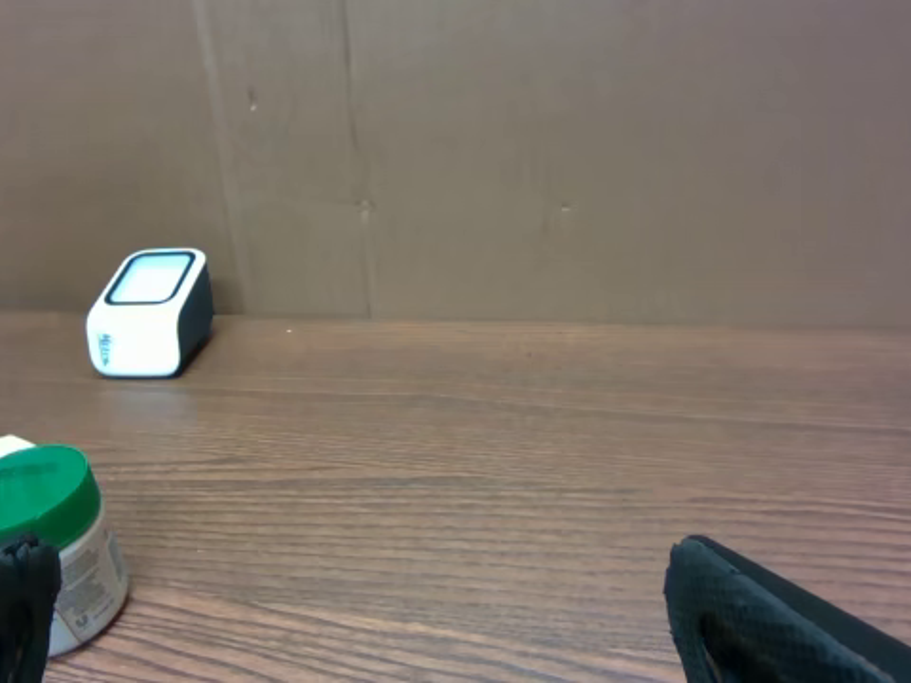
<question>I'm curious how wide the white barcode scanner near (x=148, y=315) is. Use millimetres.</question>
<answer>approximately 111 millimetres</answer>
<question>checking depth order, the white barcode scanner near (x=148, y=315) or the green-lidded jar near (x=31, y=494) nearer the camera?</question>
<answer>the green-lidded jar</answer>
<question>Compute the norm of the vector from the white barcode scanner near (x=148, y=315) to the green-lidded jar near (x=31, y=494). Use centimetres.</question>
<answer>approximately 28.3 centimetres</answer>
